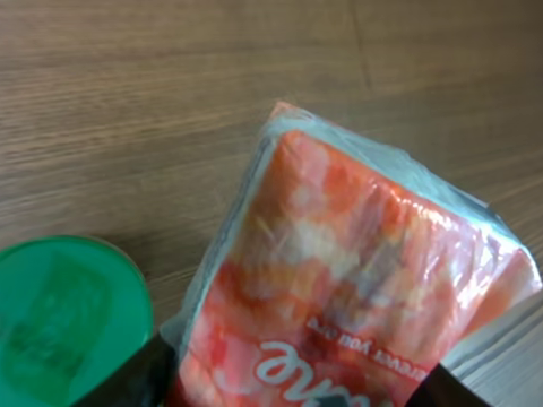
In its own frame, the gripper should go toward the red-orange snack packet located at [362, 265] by fourteen millimetres right and thirty-six millimetres up.
